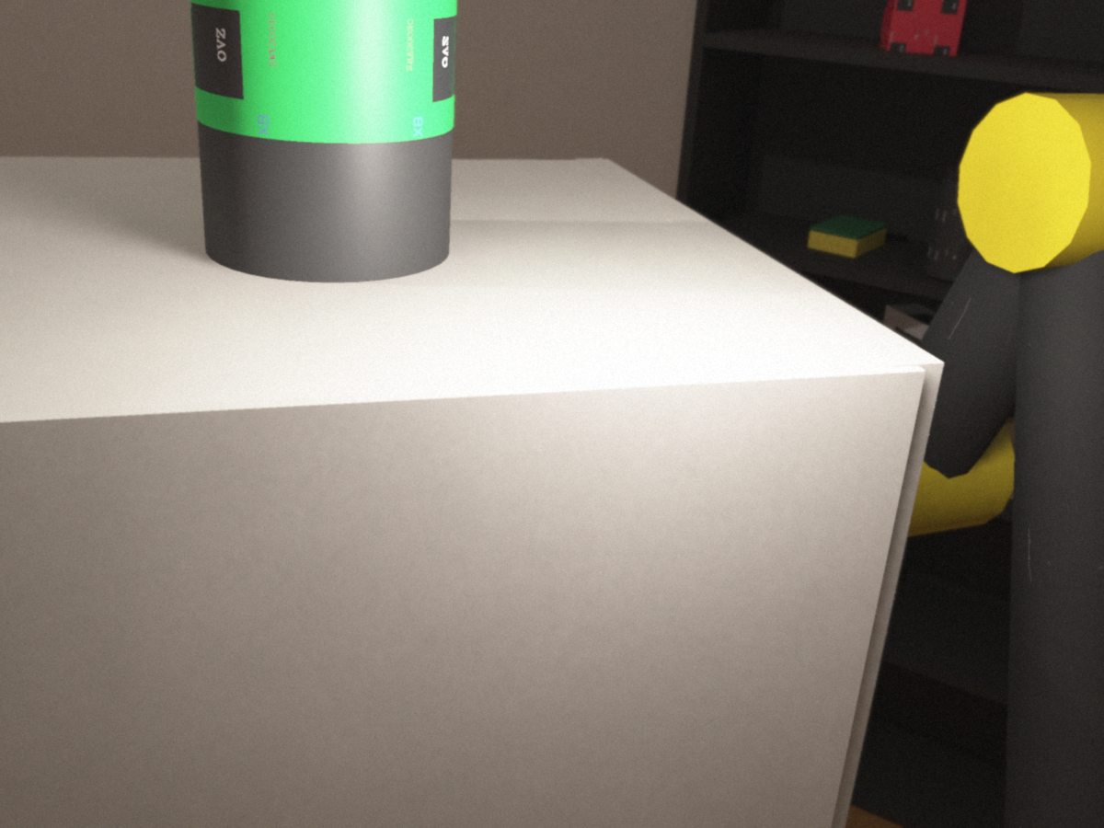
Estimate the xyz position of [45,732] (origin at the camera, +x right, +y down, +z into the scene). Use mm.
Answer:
(-115, 73, 258)

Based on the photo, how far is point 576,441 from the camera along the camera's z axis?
26.7cm

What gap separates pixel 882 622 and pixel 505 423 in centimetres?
13.7

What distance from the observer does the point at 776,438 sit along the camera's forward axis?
283 mm

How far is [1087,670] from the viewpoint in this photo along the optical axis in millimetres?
404

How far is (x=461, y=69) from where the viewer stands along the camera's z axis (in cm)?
300.5

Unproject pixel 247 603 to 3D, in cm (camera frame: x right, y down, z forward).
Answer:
(-7.0, 4.4, 25.9)

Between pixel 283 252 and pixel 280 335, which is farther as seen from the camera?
pixel 283 252

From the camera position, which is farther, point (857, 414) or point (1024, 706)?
point (1024, 706)

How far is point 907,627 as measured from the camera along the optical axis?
1789mm

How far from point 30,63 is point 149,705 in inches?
114.85

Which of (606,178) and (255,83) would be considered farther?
(606,178)

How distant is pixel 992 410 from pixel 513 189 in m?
0.21

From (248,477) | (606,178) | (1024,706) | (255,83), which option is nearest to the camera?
(248,477)

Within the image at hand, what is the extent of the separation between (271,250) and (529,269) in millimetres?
79

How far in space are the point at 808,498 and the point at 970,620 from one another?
1.67 metres

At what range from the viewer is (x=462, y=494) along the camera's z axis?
0.26m

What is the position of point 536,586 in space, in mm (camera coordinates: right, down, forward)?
(-4, 43, 281)

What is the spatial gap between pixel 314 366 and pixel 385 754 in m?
0.10

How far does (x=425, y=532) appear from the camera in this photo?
265mm

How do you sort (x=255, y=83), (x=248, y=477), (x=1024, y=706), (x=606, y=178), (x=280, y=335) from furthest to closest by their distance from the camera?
(x=606, y=178), (x=1024, y=706), (x=255, y=83), (x=280, y=335), (x=248, y=477)

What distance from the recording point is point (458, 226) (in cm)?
39.4

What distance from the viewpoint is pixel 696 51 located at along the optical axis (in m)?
1.59
